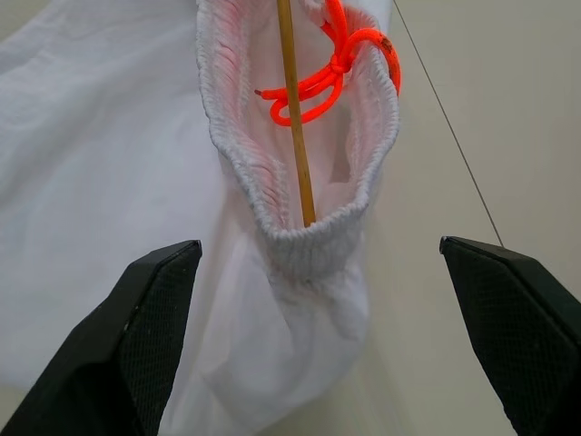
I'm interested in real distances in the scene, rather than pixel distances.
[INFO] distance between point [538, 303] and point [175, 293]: 7.4 cm
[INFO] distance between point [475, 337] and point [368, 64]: 8.9 cm
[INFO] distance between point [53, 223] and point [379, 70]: 16.6 cm
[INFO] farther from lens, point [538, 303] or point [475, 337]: point [475, 337]
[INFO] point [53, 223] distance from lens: 17.5 cm
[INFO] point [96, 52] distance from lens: 20.1 cm
